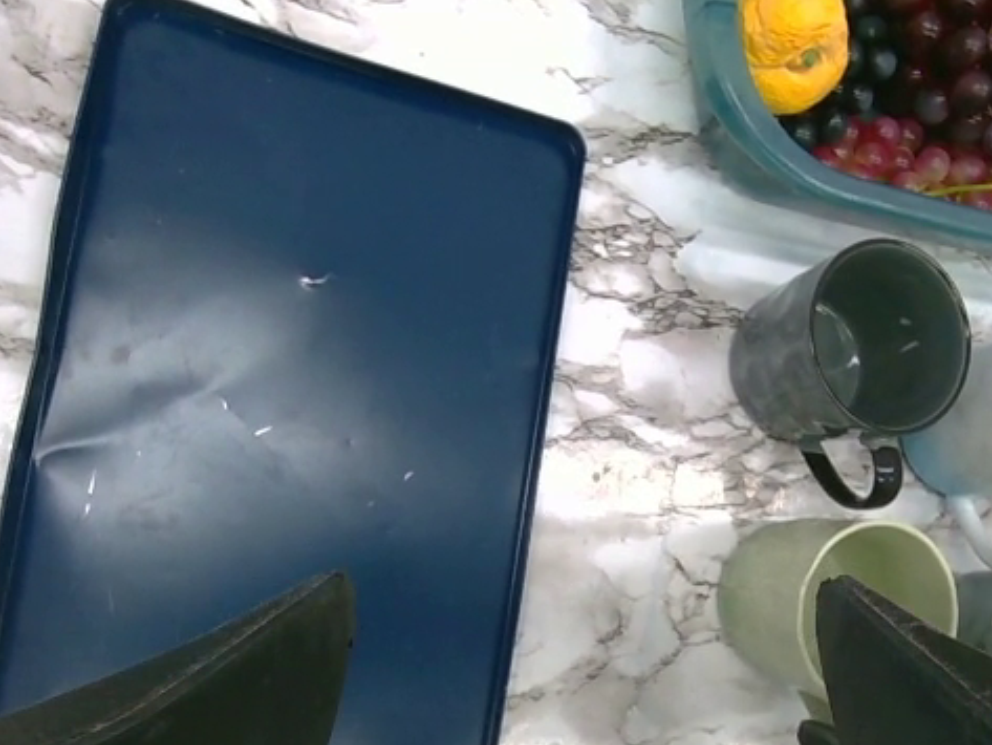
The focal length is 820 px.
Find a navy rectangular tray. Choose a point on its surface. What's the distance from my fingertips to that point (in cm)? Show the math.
Where the fingertips would meet: at (582, 596), depth ≈ 14.9 cm
Navy rectangular tray: at (256, 399), depth ≈ 36.5 cm
Ahead = object depth - fingertip depth = 36.5 - 14.9 = 21.6 cm
Right of the fingertips ≈ -15.5 cm
Down from the fingertips ≈ -6.0 cm
Total distance = √(ahead² + right² + down²) = √(21.6² + (-15.5)² + (-6.0)²) = 27.3 cm
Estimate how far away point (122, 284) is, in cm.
34.9
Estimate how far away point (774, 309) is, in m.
0.40
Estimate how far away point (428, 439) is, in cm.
38.9
